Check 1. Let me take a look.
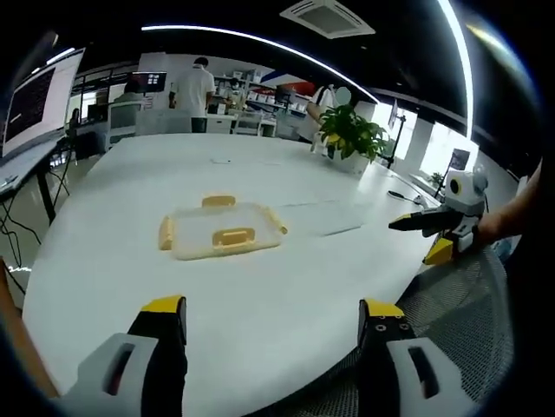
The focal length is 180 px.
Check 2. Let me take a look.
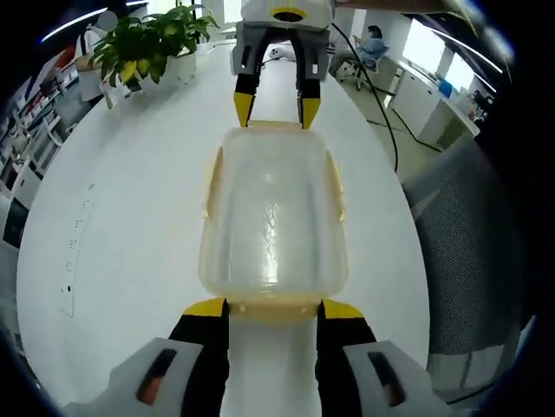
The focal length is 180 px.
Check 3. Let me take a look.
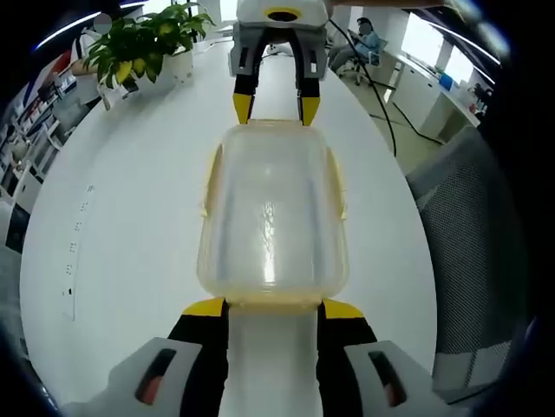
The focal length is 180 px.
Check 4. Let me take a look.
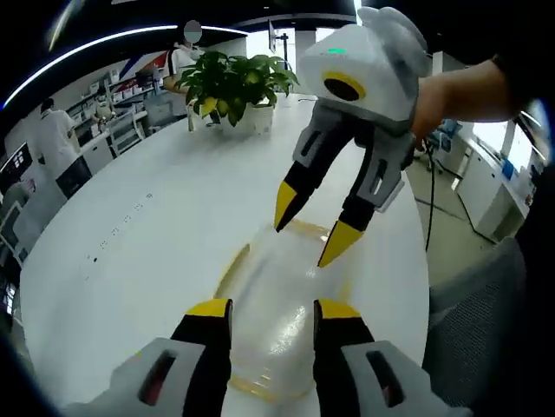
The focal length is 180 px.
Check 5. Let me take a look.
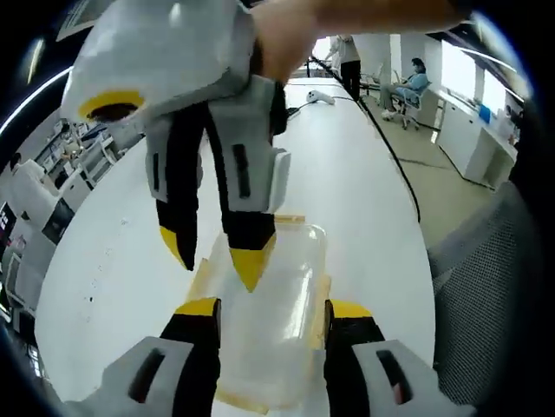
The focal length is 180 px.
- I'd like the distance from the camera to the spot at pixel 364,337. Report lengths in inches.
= 2.3
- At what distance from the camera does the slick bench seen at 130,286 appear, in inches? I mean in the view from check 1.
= 6.1
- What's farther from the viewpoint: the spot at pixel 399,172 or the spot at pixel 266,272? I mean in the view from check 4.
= spot at pixel 266,272
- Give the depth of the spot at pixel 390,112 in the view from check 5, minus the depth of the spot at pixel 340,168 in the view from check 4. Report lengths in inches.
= 79.9
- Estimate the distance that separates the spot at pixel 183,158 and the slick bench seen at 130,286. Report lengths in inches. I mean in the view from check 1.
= 19.5
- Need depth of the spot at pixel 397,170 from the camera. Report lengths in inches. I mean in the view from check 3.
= 10.4
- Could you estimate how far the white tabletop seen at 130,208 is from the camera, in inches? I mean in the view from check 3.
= 8.4
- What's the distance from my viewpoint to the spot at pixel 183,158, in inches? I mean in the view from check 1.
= 21.4
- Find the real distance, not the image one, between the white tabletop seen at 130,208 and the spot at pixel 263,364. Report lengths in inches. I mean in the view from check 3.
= 10.6
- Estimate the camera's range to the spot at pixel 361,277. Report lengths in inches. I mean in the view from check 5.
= 7.9
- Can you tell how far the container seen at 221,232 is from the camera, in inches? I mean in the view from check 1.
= 9.1
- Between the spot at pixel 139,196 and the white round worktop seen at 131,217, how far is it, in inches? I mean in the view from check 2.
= 1.4
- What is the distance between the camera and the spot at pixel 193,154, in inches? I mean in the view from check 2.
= 10.7
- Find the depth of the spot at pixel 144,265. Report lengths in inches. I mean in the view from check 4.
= 9.4
